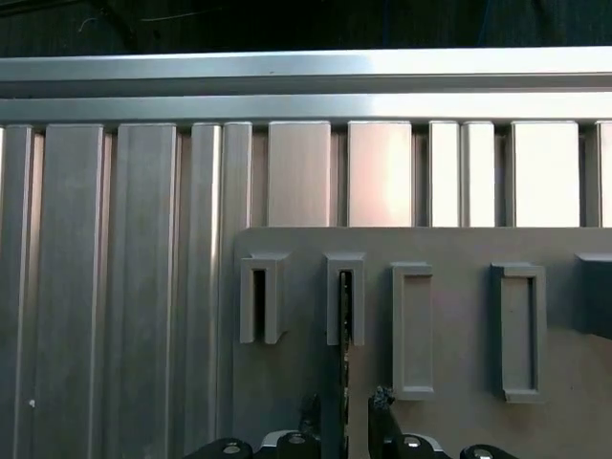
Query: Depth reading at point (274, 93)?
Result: 7.5 inches
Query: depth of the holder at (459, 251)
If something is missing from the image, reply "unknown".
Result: 6.9 inches
